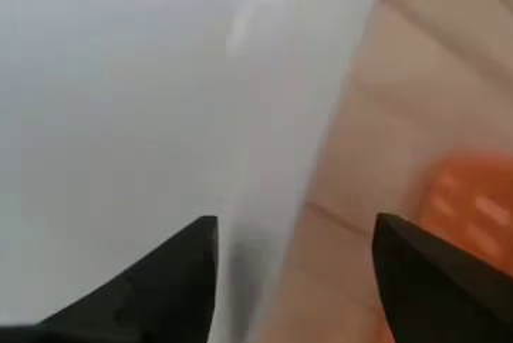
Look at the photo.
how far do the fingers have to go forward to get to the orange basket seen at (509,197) 3.3 cm from the fingertips.
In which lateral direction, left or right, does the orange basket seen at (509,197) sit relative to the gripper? Should be right.
